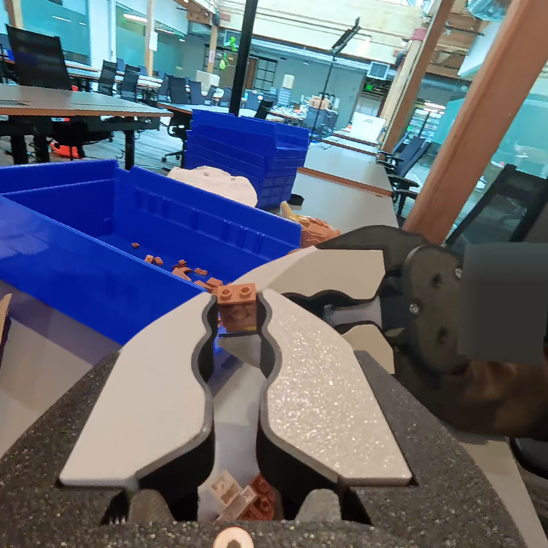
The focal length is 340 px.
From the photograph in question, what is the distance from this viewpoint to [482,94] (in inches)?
60.97

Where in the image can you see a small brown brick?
[237,307]

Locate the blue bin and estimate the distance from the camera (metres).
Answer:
[78, 249], 0.257 metres

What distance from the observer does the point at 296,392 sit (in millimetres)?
79

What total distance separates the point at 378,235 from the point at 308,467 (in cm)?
15.1

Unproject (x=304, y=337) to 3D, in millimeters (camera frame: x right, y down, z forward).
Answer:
(9, 19, 100)

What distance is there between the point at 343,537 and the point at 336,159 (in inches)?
103.44

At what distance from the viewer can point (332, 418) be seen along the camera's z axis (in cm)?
7.3

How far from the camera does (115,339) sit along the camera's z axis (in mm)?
295

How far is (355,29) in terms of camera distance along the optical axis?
3778mm

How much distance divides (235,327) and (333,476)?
92 millimetres

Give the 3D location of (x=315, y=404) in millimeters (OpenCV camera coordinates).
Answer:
(10, 31, 77)

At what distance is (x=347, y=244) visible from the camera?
18.3 cm

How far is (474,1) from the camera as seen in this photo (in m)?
5.276

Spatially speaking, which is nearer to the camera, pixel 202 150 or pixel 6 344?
pixel 6 344

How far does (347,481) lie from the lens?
2.35 inches

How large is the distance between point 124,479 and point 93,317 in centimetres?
27.6
